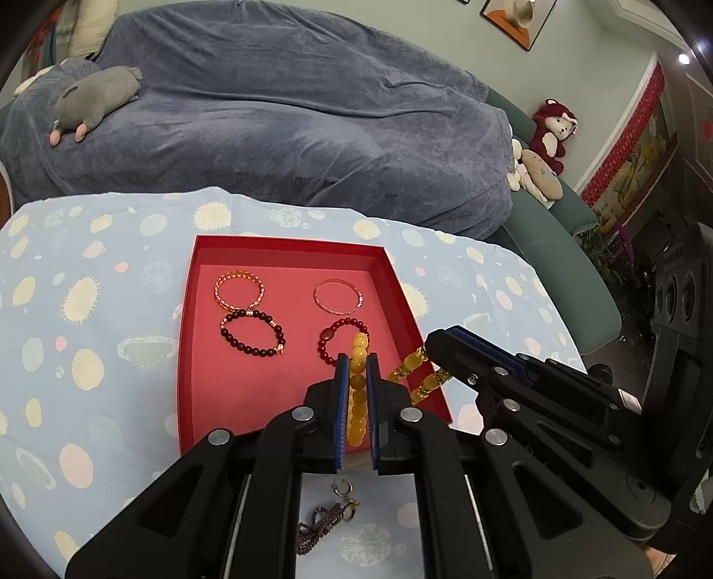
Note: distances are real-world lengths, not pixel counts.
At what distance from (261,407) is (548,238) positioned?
1313mm

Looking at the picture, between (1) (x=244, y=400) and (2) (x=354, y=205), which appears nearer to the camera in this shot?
(1) (x=244, y=400)

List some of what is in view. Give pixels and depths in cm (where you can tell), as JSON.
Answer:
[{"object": "hoop earring", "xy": [342, 487]}, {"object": "blue spotted cloth", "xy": [88, 321]}, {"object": "orange bead bracelet", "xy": [357, 392]}, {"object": "gold chain", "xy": [239, 291]}, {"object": "ring", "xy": [356, 509]}, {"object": "red tray", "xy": [284, 246], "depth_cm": 32.2}]

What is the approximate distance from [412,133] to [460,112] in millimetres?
348

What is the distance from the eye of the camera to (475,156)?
1093mm

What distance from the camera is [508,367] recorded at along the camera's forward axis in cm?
11.1

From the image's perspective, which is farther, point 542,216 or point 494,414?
point 542,216

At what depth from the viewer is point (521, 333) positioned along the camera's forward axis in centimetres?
44.4

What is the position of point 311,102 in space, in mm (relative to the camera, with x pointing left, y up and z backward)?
(190, 775, -934)

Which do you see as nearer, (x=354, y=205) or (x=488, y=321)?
(x=488, y=321)

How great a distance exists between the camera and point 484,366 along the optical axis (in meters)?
0.11

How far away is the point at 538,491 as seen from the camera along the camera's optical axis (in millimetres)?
44

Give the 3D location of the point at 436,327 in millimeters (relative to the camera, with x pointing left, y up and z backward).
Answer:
(-112, -54, -378)

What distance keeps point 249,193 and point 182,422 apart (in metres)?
0.76

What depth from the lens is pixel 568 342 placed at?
497 mm

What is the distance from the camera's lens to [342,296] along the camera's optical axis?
352 millimetres

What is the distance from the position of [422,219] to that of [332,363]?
33.97 inches

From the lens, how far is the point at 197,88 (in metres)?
0.76
